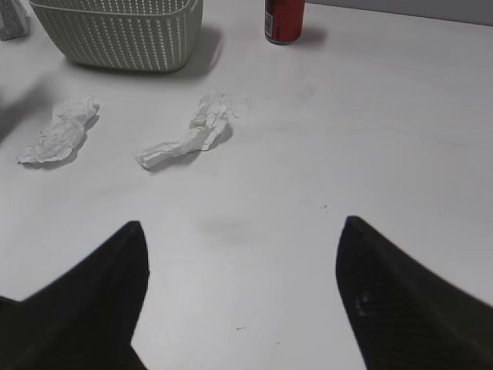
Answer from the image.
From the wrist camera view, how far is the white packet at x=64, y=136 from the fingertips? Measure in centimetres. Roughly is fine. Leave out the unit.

37

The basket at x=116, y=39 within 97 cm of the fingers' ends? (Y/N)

Y.

